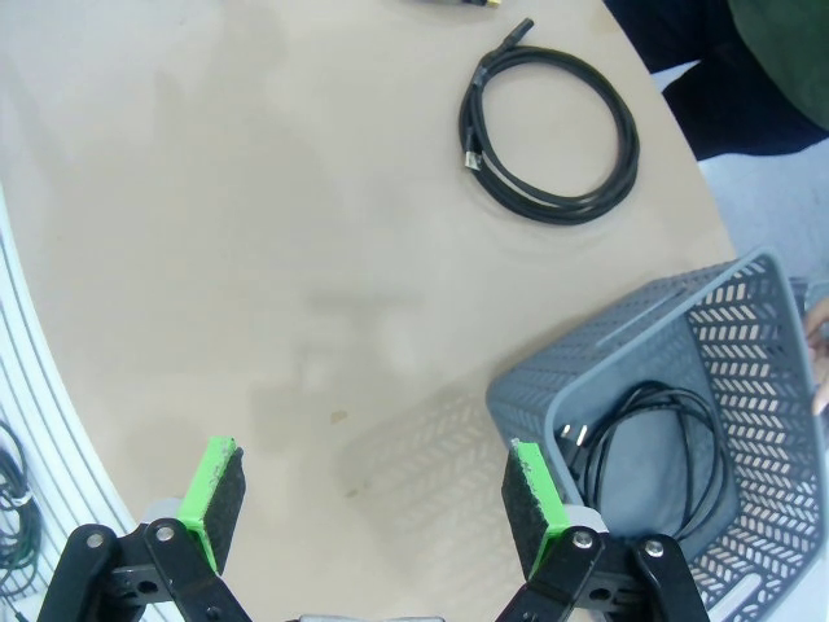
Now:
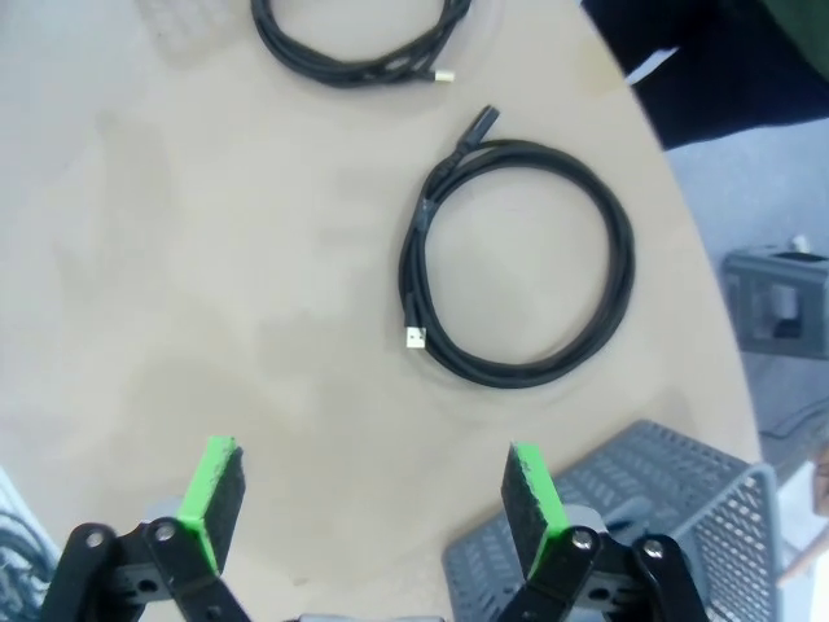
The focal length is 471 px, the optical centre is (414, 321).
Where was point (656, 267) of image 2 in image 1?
[655, 156]
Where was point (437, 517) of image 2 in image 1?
[483, 346]
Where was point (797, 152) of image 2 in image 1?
[773, 189]
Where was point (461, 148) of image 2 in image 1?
[508, 41]
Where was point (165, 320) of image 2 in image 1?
[253, 135]
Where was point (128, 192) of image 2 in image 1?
[239, 41]
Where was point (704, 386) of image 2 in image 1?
[706, 265]
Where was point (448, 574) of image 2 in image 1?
[497, 399]
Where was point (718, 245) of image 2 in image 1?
hidden
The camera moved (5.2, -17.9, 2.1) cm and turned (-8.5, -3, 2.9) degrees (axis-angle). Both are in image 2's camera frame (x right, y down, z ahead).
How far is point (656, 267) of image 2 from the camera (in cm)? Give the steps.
Same point in image 1: (655, 156)
Lens distortion: too large to triangulate
Depth ≈ 32.0 cm
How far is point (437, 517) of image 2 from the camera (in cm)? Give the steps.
Same point in image 1: (483, 346)
Lens distortion: too large to triangulate
Depth ≈ 32.3 cm
